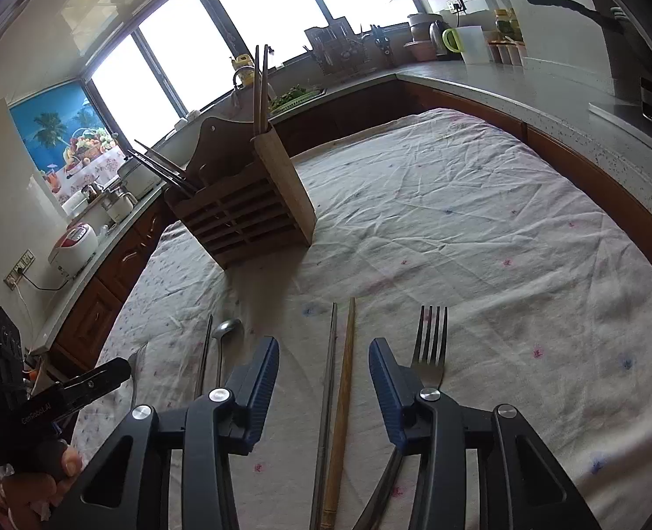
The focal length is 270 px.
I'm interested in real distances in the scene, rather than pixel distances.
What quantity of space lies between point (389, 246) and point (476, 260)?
8.7cm

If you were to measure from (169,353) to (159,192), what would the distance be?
143.9cm

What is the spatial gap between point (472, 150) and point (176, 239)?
2.050 feet

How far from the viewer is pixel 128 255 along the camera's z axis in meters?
1.071

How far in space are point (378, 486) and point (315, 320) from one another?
147mm

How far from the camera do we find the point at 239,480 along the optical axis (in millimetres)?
143

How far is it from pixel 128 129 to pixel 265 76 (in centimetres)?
248.7

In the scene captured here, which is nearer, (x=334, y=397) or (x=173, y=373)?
(x=334, y=397)

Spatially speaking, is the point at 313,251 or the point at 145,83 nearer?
the point at 313,251

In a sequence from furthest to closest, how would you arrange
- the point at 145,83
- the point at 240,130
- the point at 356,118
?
the point at 145,83 → the point at 356,118 → the point at 240,130

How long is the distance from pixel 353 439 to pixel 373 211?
24.5 cm

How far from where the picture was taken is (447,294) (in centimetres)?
19.3

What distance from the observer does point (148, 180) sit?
1.557 metres

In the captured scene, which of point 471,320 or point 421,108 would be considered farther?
point 421,108

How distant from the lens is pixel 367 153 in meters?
0.454

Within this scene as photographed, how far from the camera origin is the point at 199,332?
0.284 m

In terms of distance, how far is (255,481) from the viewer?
0.460 ft

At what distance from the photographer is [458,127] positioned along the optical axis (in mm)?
395

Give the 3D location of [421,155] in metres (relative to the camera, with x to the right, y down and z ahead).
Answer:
(0.147, -0.168, 0.373)

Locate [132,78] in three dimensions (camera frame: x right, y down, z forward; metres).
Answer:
(-1.611, -1.592, 1.418)

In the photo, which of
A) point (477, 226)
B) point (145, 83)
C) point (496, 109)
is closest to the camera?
point (477, 226)

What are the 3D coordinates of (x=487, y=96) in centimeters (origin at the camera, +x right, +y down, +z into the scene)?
(30.2, -31.7, 36.4)

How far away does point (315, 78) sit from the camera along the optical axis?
1.411 metres
